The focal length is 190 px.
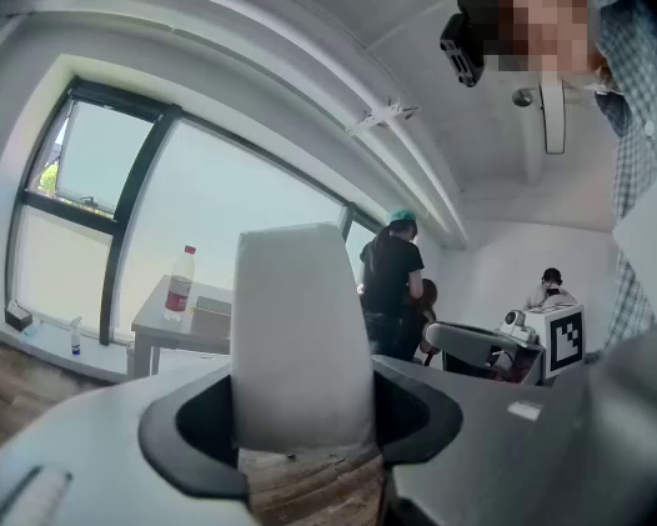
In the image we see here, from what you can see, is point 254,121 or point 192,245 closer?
point 254,121

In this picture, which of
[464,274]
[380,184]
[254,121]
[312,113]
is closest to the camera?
[254,121]

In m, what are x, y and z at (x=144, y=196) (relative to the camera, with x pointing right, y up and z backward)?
(-1.142, 0.433, -0.827)

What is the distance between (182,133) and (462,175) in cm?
371.1

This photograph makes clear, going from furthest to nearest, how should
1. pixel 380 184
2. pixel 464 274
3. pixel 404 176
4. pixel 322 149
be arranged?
pixel 464 274
pixel 380 184
pixel 404 176
pixel 322 149

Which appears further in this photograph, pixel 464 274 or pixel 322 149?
pixel 464 274

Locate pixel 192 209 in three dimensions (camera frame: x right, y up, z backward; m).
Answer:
(-0.908, 0.375, -1.061)

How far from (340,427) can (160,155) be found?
1.52 meters

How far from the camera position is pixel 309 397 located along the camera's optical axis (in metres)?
0.07

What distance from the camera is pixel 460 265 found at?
102.24 inches

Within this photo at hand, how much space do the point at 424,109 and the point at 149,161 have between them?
273.9 cm

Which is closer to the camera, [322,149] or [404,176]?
[322,149]

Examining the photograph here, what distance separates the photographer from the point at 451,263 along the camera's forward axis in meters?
2.69

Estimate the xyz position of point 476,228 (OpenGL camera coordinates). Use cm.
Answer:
(228.9, 54.0, -255.1)

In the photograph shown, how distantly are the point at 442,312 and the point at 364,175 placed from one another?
227.8 centimetres

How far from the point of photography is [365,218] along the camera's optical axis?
6.571 ft

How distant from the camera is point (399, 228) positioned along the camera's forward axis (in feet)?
3.67

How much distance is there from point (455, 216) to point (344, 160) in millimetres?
1352

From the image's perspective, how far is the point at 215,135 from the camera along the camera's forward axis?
1039mm

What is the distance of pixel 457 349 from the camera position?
179 mm

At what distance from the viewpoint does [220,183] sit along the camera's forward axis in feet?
3.77

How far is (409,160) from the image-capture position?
135.4 cm

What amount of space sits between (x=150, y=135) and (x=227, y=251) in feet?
3.13
